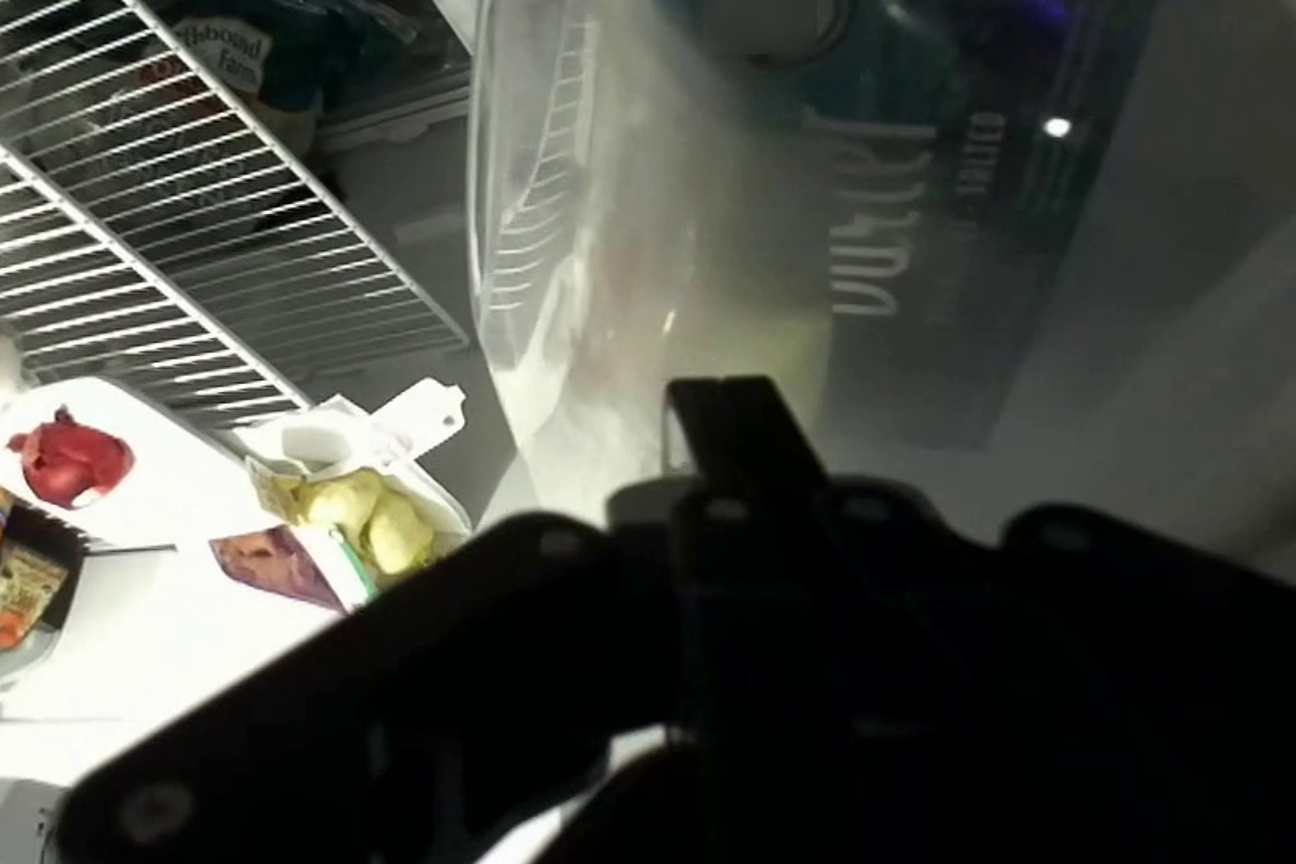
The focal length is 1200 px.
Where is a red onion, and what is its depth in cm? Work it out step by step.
Pixel: (72, 459)
Edge pixels: (50, 421), (96, 495)
Size in pixels = √((96 − 50)² + (495 − 421)²) = 87 px
Physical size ≈ 6.4 cm
Distance from the camera = focal length × physical size ÷ size in pixels = 1200 × 6.4 ÷ 87 = 88.3 cm
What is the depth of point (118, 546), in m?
1.05
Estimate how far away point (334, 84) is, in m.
1.07
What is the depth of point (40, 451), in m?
0.83
